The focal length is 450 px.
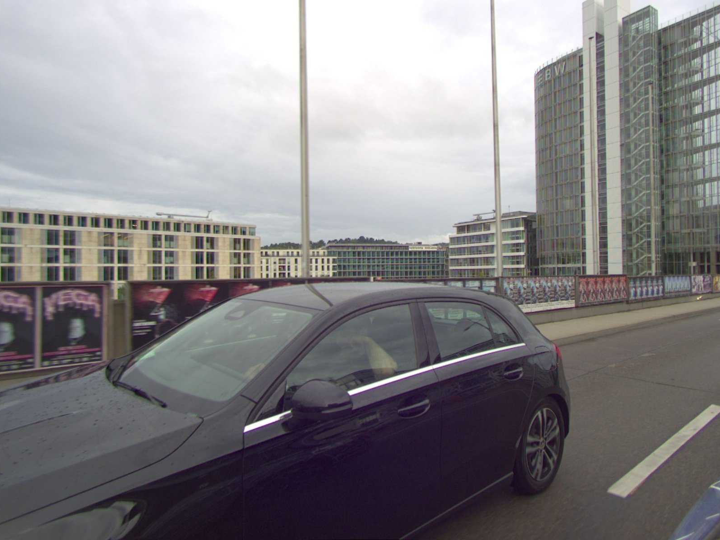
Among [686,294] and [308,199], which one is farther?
[686,294]

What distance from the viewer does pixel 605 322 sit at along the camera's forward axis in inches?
444

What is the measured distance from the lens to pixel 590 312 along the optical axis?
1332 centimetres

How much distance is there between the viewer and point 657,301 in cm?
1718

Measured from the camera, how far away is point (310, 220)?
24.4 ft

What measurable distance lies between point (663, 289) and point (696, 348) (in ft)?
35.4

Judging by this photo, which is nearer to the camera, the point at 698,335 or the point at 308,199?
the point at 308,199

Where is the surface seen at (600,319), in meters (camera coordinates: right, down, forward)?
(6.61, 1.29, 12.26)

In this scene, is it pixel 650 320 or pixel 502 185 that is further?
pixel 650 320

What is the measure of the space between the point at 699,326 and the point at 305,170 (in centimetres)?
1139

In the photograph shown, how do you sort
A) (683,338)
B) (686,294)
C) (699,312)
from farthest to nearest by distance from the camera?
(686,294)
(699,312)
(683,338)

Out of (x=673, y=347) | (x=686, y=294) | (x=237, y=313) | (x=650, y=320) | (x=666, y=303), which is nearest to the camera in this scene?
(x=237, y=313)

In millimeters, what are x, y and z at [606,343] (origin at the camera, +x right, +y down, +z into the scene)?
(5073, 1449, 9155)

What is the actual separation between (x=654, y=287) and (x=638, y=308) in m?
1.68

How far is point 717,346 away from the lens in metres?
8.58

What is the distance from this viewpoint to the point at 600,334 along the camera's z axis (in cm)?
1026

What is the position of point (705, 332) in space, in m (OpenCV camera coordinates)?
(8.21, 1.42, 10.54)

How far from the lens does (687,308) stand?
52.1 feet

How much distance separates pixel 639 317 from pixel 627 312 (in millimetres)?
1504

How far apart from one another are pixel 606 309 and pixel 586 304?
4.35 ft

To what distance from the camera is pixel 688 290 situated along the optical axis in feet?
64.5

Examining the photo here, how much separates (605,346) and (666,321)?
572 centimetres

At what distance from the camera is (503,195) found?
36.7ft
